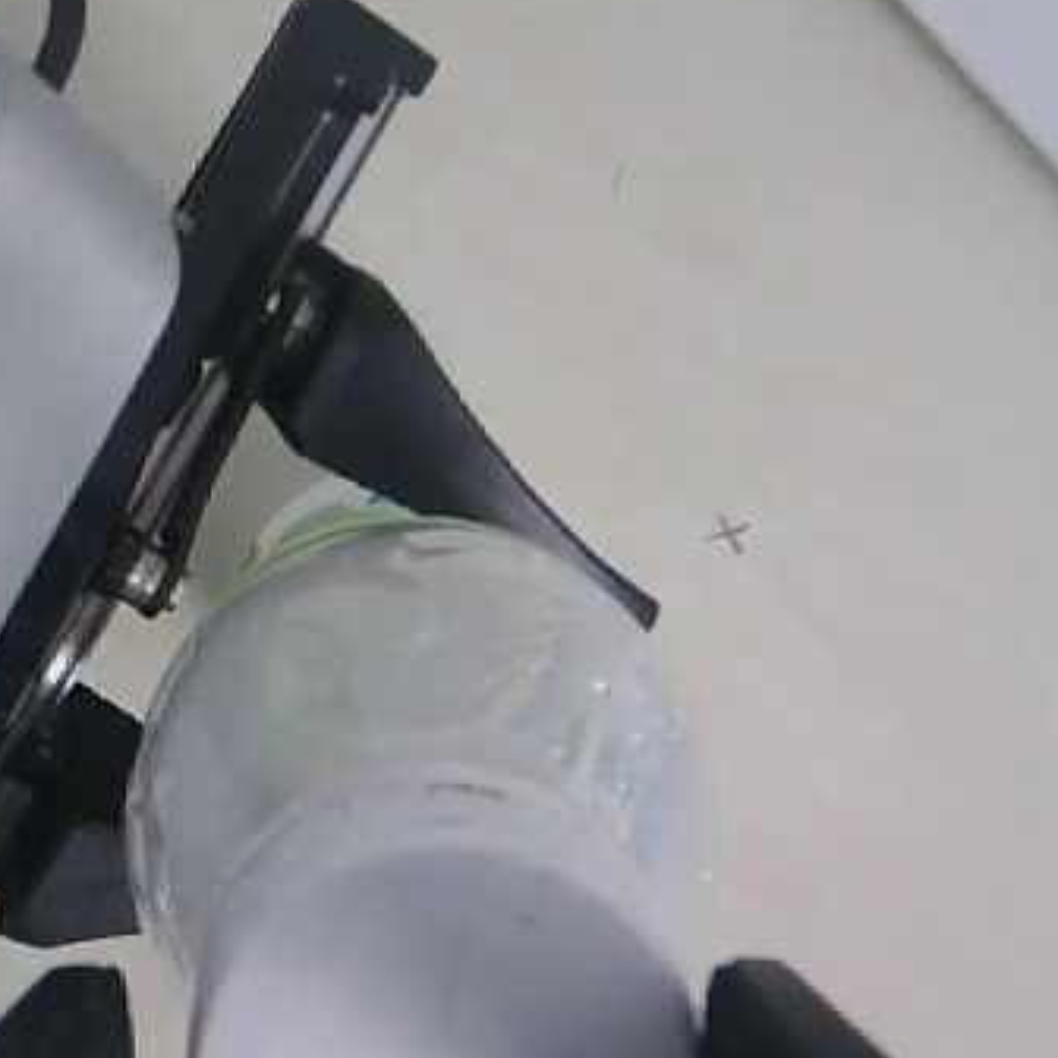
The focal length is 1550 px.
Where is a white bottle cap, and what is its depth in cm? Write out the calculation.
Position in the image: (448, 1024)
Edge pixels: (193, 1042), (694, 1042)
Size in the image = 694 - 193 = 501 px
Physical size ≈ 3.8 cm
Distance = focal length × physical size / size in the image = 1550 × 3.8 / 501 = 11.8 cm
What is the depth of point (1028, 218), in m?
0.339
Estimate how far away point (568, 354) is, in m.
0.346
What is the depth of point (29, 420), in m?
0.138
